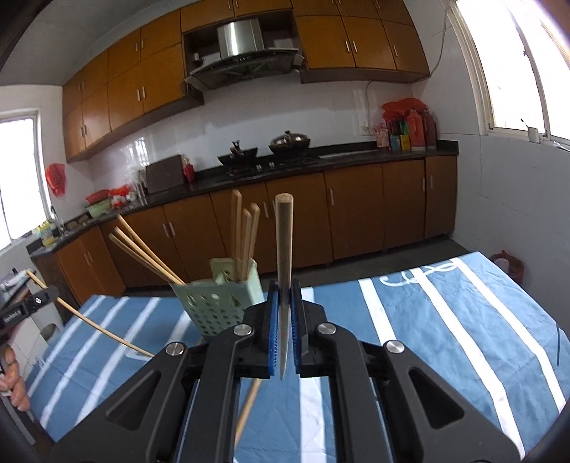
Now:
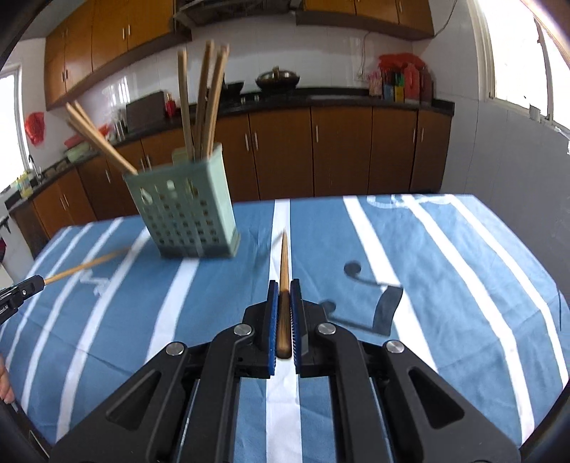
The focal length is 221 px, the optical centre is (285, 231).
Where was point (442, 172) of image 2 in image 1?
[454, 215]
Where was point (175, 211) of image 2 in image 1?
[219, 314]
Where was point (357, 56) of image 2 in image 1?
[362, 109]
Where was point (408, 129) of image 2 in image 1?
[417, 179]
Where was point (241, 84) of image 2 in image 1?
[255, 149]
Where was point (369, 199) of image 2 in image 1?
[382, 279]
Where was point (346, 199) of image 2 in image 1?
[361, 282]
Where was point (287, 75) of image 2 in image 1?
[298, 139]
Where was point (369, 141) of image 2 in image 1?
[382, 198]
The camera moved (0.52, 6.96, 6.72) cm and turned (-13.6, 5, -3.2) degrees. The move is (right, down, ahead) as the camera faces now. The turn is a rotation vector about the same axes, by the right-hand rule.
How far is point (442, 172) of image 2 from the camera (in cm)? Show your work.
Same point in image 1: (454, 215)
Lens distortion: too large to triangulate
Estimated depth ≈ 144.3 cm
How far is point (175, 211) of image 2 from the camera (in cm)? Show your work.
Same point in image 1: (219, 314)
Lens distortion: too large to triangulate
Estimated depth ≈ 25.2 cm
